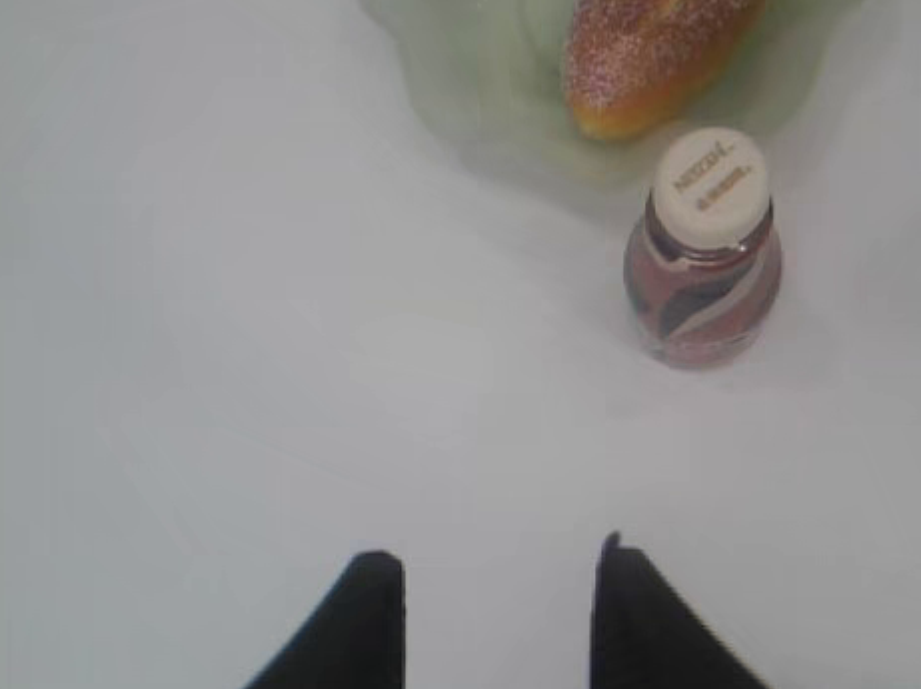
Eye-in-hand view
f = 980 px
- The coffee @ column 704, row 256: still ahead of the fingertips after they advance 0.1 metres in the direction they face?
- Yes.
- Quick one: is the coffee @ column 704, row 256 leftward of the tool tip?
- No.
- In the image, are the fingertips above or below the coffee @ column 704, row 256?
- Below.
